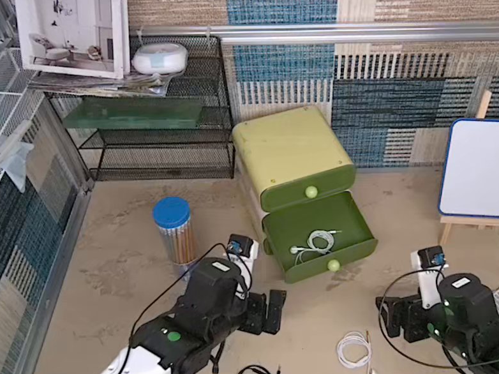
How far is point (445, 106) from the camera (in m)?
1.139
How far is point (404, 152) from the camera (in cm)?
124.3
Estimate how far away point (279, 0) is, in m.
0.928
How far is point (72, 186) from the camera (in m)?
1.237
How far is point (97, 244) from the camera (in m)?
1.106
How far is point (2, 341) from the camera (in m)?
0.926
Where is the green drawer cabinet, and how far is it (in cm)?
(298, 175), 92.4 cm
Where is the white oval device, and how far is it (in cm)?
(159, 59), 88.3 cm
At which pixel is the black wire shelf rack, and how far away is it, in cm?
(185, 133), 116.5 cm
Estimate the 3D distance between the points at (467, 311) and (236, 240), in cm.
33.7
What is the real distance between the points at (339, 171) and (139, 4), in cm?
49.6
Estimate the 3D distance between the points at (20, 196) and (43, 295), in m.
0.227
